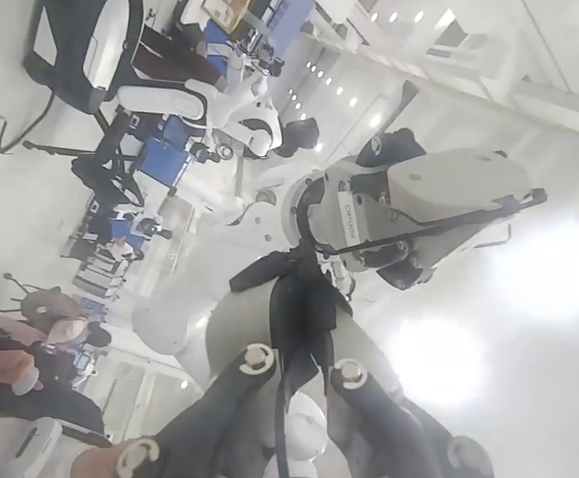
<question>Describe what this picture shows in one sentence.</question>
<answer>A tilted view from a robot's wrist shows a pale robot arm and dark gripper fingers in a bright indoor space, with other robot arms, blue items and part of a person off to the left.</answer>
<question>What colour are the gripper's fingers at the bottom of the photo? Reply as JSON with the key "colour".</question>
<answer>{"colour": "black"}</answer>
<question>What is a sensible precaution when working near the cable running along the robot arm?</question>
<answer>Avoid snagging or pulling it</answer>
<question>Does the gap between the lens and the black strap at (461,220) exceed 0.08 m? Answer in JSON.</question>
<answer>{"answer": true}</answer>
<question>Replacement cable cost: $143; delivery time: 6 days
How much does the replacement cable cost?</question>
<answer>The replacement cable costs $143.</answer>
